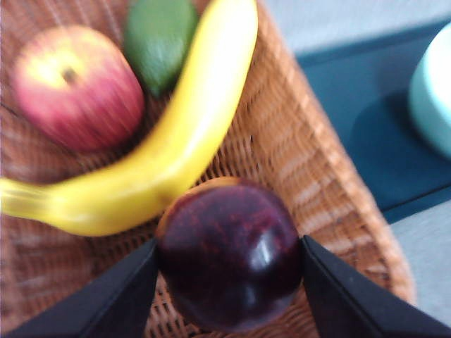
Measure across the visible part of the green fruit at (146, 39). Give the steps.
True size ≈ 4.5 cm
Endpoints: (124, 32), (186, 52)
Apparent size = √((186 − 124)² + (52 − 32)²) = 65 px
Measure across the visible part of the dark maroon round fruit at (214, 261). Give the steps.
True size ≈ 4.9 cm
Endpoints: (166, 281), (294, 229)
Apparent size = √((294 − 166)² + (281 − 229)²) = 138 px
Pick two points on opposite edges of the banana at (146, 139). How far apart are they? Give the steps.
True size ≈ 15.9 cm
Endpoints: (48, 222), (253, 50)
Apparent size = √((253 − 48)² + (222 − 50)²) = 268 px
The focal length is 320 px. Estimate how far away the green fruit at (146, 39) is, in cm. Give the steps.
Distance from the camera = focal length × true size ÷ apparent size = 320 × 4.5 ÷ 65 = 22.2 cm
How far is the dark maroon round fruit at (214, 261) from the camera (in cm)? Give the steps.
Distance from the camera = focal length × true size ÷ apparent size = 320 × 4.9 ÷ 138 = 11.4 cm
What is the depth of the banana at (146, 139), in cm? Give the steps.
Distance from the camera = focal length × true size ÷ apparent size = 320 × 15.9 ÷ 268 = 19.0 cm
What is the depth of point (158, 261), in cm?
11.5
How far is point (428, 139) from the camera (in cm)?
25.3
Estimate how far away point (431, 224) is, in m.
0.25
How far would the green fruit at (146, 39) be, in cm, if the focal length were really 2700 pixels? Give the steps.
Distance from the camera = focal length × true size ÷ apparent size = 2700 × 4.5 ÷ 65 = 186.9 cm
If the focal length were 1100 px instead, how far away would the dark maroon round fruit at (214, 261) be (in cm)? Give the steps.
Distance from the camera = focal length × true size ÷ apparent size = 1100 × 4.9 ÷ 138 = 39.1 cm
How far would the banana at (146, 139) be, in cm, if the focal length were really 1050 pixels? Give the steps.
Distance from the camera = focal length × true size ÷ apparent size = 1050 × 15.9 ÷ 268 = 62.3 cm
